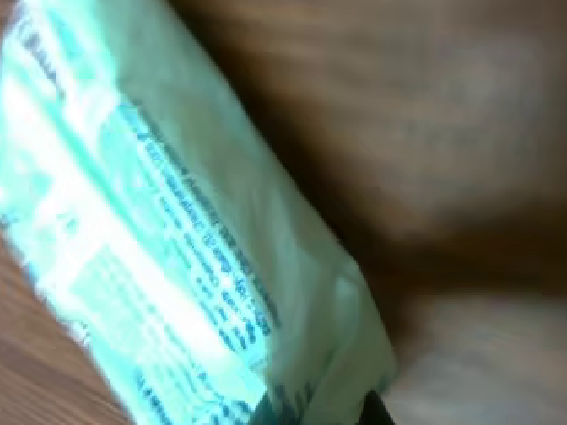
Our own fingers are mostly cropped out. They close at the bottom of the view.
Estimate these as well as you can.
gripper move toward the green packet at [196, 277] - 0.02 meters left, then 0.02 meters up, then 0.01 meters forward
